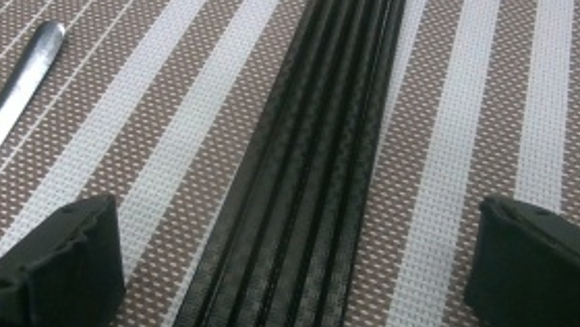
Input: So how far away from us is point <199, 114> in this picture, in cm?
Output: Approximately 12.5 cm.
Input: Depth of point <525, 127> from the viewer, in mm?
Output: 130 mm or so.
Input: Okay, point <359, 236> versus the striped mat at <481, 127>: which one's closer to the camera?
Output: Point <359, 236> is closer.
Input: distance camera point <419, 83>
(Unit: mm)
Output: Its depth is about 136 mm.
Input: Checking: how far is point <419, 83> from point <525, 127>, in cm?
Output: Approximately 3.1 cm.
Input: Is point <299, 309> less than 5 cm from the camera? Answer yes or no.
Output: no
